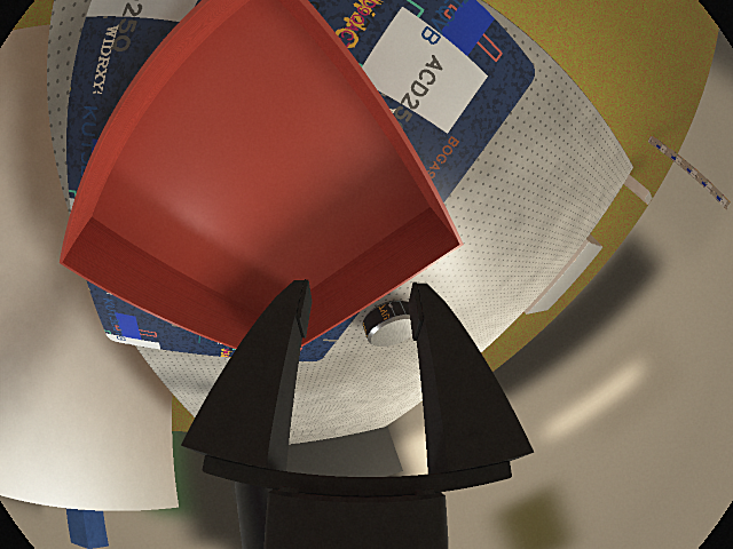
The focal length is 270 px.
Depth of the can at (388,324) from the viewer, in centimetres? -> Approximately 36.9 cm
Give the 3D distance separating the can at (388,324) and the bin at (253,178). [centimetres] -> Approximately 25.8 cm
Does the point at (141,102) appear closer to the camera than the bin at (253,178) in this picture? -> Yes
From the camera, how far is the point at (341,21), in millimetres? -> Approximately 127 mm
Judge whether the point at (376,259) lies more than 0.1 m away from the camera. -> Yes
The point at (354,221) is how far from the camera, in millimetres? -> Approximately 263 mm
